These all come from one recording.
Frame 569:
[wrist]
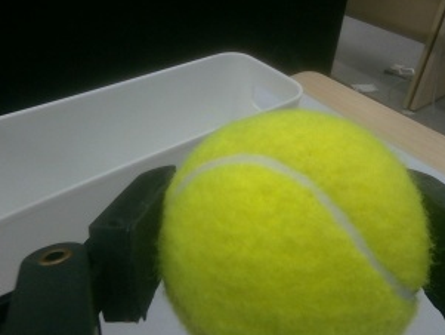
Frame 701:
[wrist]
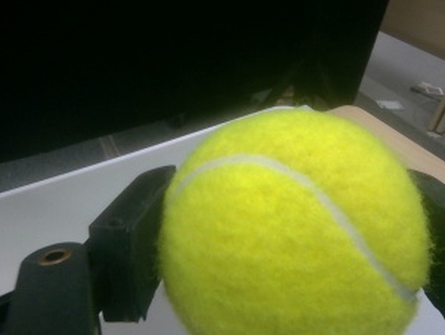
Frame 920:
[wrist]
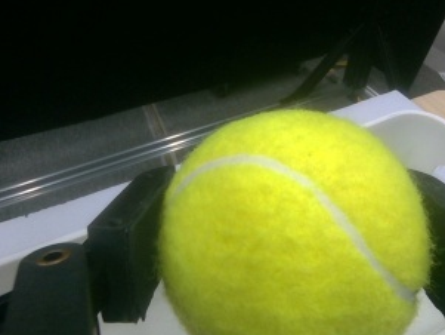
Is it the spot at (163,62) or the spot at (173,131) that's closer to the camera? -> The spot at (163,62)
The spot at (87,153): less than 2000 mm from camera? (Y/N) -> Y
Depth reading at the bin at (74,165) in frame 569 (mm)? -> 260 mm
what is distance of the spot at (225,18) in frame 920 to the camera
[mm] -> 1017 mm
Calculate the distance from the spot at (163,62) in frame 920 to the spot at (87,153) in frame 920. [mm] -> 428 mm
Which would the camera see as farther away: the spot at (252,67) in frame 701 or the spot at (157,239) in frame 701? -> The spot at (252,67) in frame 701
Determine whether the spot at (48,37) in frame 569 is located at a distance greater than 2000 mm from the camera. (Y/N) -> N
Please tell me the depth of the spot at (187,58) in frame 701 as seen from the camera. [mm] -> 1152 mm
